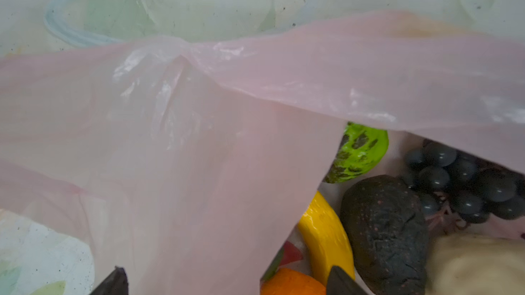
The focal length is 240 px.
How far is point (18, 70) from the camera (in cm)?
24.5
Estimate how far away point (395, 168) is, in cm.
22.0
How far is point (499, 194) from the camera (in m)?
0.165
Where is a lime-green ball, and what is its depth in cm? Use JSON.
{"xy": [361, 151], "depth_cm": 16.1}
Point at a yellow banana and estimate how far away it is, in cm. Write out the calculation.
Location: (325, 232)
Opposite edges: (305, 244), (345, 232)
Apparent size = sqrt((345 - 305)^2 + (244 - 232)^2) = 42 px
Actual size: about 3.1 cm
Depth = focal length * actual size / apparent size = 240 * 3.1 / 42 = 17.7 cm
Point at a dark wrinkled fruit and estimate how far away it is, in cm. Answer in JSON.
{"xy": [384, 236], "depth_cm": 16.7}
